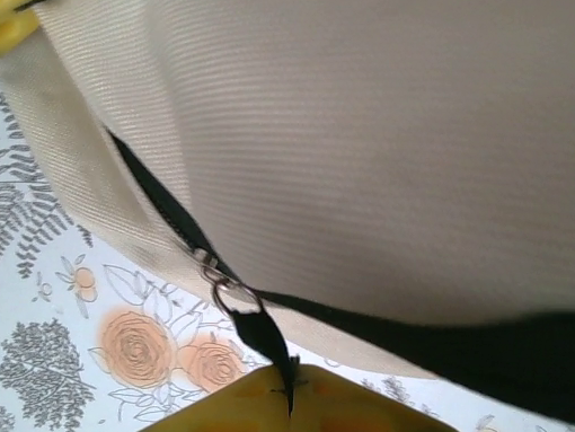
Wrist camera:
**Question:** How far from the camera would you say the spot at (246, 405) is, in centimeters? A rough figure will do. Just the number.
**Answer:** 7

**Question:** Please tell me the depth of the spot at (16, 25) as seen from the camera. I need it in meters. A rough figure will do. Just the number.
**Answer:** 0.12

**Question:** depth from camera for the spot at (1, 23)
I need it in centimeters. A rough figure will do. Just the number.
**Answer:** 12

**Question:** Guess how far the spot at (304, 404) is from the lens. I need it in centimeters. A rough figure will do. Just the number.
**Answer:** 7

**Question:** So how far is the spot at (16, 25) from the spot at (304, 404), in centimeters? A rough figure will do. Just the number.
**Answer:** 12

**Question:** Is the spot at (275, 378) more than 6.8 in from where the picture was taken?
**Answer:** Nope.

